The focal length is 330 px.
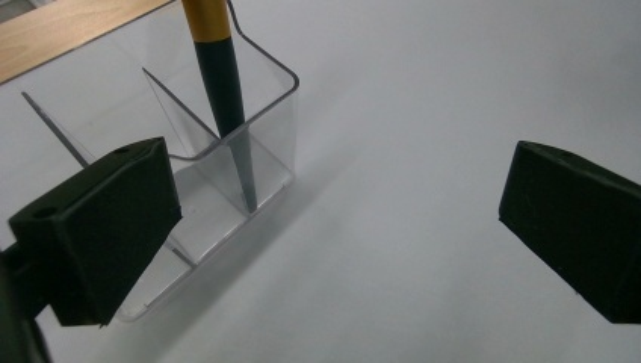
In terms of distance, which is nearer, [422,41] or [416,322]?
[416,322]

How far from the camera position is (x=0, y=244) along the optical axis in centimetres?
18.5

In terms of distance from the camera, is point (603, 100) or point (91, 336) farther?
point (603, 100)

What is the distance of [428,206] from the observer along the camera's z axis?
215mm

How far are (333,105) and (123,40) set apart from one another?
0.485 ft

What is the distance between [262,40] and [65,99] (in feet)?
0.584

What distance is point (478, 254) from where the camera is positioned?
0.665 feet

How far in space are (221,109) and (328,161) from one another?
0.088 meters

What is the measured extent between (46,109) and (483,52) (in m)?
0.309

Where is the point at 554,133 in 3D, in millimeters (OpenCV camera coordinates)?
(179, -37, 250)

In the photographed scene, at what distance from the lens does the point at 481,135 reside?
9.66 inches

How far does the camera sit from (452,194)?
0.724 feet

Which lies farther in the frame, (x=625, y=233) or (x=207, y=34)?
(x=207, y=34)

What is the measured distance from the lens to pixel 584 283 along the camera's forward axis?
0.226 ft

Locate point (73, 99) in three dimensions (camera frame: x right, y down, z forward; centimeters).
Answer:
(-10.0, -3.4, 13.2)

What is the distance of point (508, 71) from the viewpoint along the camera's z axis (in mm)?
278

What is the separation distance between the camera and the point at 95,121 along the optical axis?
14.7 cm
